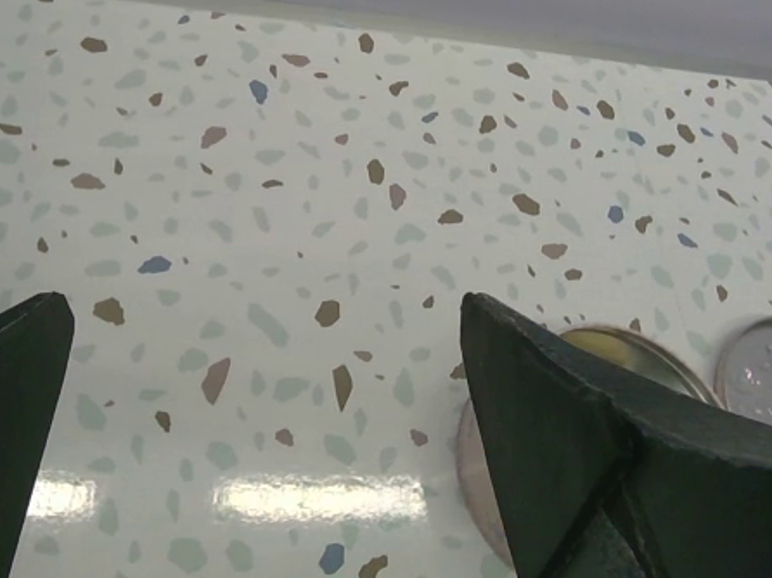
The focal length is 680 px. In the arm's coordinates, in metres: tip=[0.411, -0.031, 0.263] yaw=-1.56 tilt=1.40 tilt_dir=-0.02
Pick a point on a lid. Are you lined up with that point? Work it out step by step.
Lid: pixel (622, 346)
Where the gripper would land if it went straight down: (203, 483)
Offset right in the picture ≈ 0.236 m
Offset up in the picture ≈ 0.073 m
Picture right, in the arm's axes = (cos(yaw), sin(yaw)) = (cos(-1.56), sin(-1.56)) = (0.011, -1.000)
Picture up, in the arm's axes = (-sin(yaw), cos(yaw)) = (1.000, 0.011)
Move = offset right × picture right + offset up × picture up = 0.236 × (0.011, -1.000) + 0.073 × (1.000, 0.011) = (0.076, -0.235) m
Goal = tip + move = (0.411, -0.031) + (0.076, -0.235) = (0.487, -0.266) m
Distance to move = √(0.076² + (-0.235)²) = 0.247 m
Lined up (within 0.02 m)? 0.247 ≥ 0.02, so no
